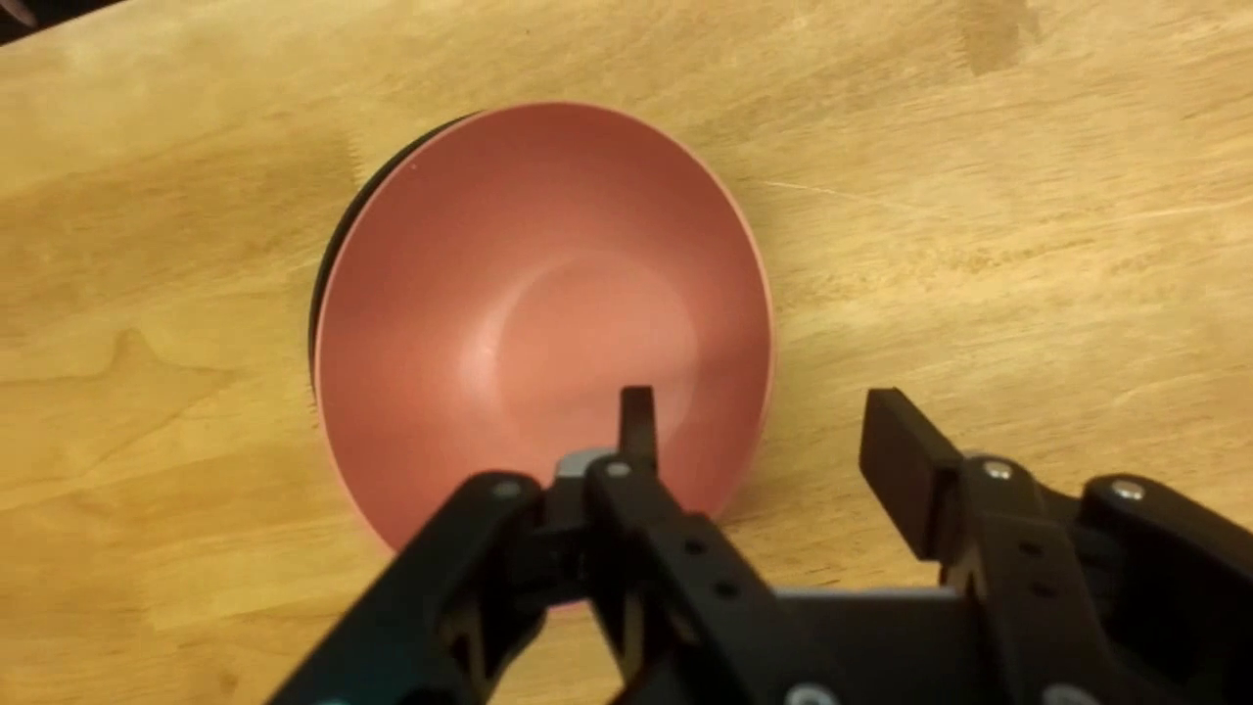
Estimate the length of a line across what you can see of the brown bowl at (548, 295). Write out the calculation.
Physical size ~ 16.8 cm
Edge pixels: (311, 343), (768, 294)
Size in the image = sqrt((768 - 311)**2 + (343 - 294)**2) = 460 px
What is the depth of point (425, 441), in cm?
30.2
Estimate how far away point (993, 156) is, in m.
0.29
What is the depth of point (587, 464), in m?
0.14
